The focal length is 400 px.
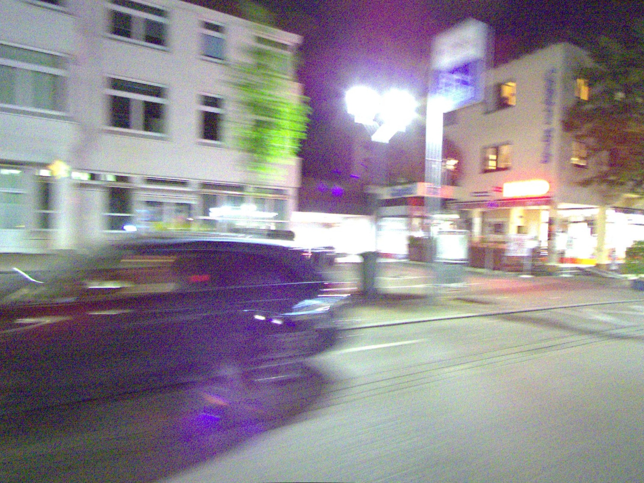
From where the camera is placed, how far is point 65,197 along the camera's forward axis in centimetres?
1480

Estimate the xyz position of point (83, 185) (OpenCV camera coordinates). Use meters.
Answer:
(-9.83, -2.21, 16.00)

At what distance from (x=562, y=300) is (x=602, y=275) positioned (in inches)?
394

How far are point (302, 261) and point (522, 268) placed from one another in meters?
15.3

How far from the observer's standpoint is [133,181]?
17.2m

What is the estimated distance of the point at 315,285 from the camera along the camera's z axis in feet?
14.5

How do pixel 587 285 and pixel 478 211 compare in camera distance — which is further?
pixel 478 211

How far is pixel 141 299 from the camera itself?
331cm

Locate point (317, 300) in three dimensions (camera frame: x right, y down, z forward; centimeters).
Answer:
(-5, 63, 435)

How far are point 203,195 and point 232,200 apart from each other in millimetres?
1972

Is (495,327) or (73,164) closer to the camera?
(495,327)

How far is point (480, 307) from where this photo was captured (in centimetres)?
863

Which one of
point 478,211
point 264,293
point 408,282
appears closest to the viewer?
point 264,293

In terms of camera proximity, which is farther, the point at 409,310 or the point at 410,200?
the point at 410,200

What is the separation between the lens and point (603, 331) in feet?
23.2

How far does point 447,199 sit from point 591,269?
768 cm

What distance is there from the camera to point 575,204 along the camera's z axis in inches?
848

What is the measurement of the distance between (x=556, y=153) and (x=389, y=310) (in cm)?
1480

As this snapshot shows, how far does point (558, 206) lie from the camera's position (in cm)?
2230

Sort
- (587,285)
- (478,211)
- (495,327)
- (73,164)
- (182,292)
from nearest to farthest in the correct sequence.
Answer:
(182,292) → (495,327) → (587,285) → (73,164) → (478,211)

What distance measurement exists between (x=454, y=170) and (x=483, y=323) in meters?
15.1

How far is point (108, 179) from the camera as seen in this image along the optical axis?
658 inches

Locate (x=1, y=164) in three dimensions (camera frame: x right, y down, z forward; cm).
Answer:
(-1254, -287, 1510)
